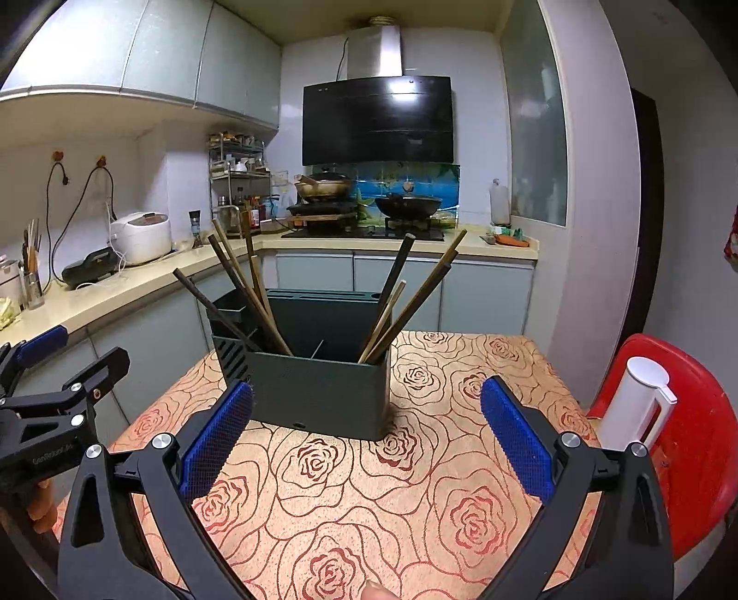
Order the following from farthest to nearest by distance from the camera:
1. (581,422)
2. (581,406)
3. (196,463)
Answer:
(581,406) > (581,422) > (196,463)

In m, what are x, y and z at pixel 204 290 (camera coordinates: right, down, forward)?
(-0.582, -0.045, 0.901)

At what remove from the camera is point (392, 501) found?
0.769ft

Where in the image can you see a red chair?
(691, 438)

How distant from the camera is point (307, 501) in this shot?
0.761 feet

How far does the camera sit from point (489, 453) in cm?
28.2

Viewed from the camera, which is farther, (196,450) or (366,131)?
(366,131)

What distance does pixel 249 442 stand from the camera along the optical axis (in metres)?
0.304

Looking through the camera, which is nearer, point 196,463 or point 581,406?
point 196,463

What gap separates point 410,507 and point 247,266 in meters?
1.149

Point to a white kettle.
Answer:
[637,402]

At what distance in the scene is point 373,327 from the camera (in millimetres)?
298

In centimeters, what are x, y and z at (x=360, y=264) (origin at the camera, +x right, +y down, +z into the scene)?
(-2.4, -15.9, 116.2)

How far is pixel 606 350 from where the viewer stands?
75.9 cm

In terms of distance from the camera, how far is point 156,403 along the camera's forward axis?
0.345 metres

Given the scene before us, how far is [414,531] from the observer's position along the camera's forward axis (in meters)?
0.199

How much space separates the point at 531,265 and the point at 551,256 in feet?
0.516

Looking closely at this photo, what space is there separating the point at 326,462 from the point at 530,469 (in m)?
0.270

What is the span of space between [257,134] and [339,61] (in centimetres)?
70.1
